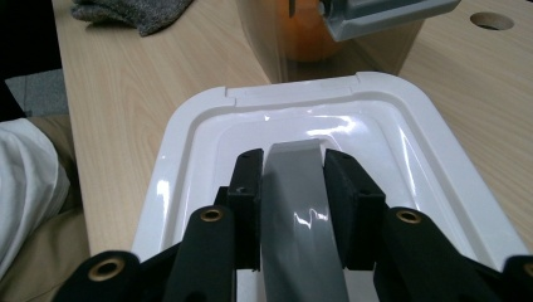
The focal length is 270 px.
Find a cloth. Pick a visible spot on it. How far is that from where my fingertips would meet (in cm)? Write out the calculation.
Where the fingertips would meet: at (287, 166), depth ~ 11.2 cm
Cloth: at (148, 15), depth ~ 38.9 cm
Ahead = object depth - fingertip depth = 38.9 - 11.2 = 27.7 cm
Right of the fingertips ~ -17.7 cm
Down from the fingertips ~ -20.0 cm
Total distance = sqrt(ahead**2 + right**2 + down**2) = sqrt(27.7**2 + (-17.7)**2 + (-20.0)**2) = 38.5 cm
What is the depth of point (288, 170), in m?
0.095
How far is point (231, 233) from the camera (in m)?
0.062
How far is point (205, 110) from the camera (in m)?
0.180
